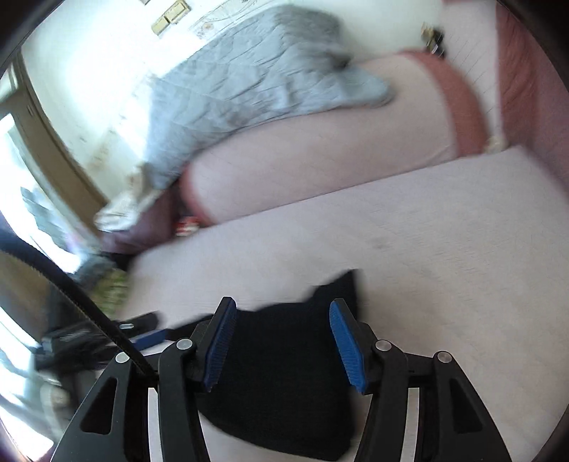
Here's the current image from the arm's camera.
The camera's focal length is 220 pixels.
How much further away from here is the spot at 282,259 than the spot at 314,281 in cm? Return JSON.
=> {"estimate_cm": 5.9}
Farther one, the spot at 240,291 or the spot at 311,428? Return JSON.
=> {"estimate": "spot at 240,291"}
Please tell me the depth of the spot at 185,105 as seen from the camera. In cm, please. Return JSON.
=> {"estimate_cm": 39.3}
is the spot at 422,347 closer than 40cm to the camera
Return JSON.
=> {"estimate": true}
If you measured straight from the spot at 282,259 to the spot at 422,347 with a ruler, what would you get in cm? Return JSON.
=> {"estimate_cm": 23.1}
What depth would a depth sensor at the camera report for the spot at 390,162 in cm? Return JSON.
=> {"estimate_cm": 34.9}
